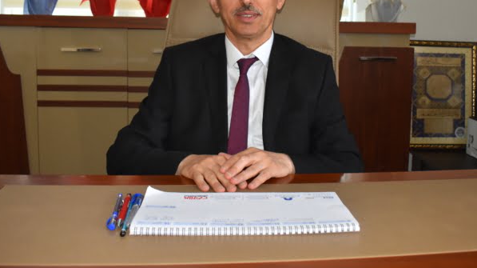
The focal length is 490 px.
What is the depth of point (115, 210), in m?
0.796
